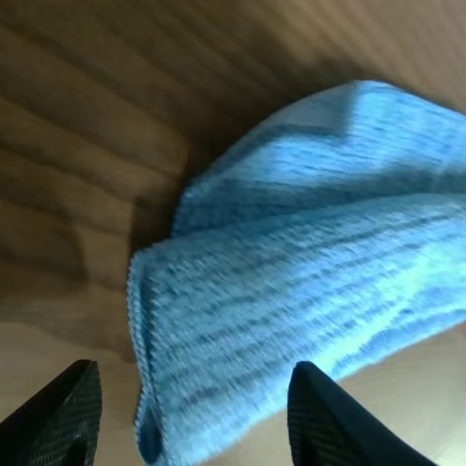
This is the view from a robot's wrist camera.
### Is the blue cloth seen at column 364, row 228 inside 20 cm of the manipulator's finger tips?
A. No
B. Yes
B

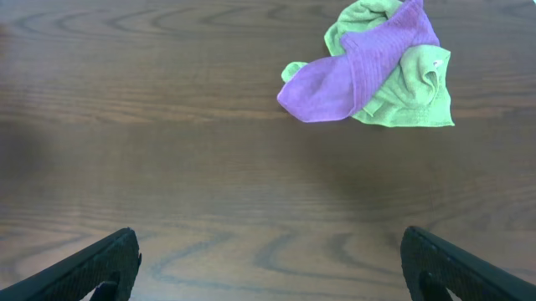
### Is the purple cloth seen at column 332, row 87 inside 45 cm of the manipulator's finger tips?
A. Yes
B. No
A

